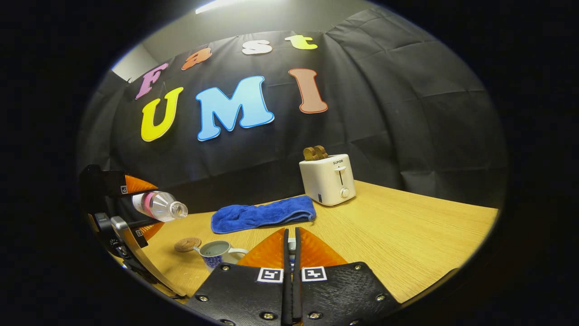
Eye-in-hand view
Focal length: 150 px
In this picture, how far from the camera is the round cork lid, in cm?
26.8
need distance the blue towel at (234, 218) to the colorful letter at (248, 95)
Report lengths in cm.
64.2
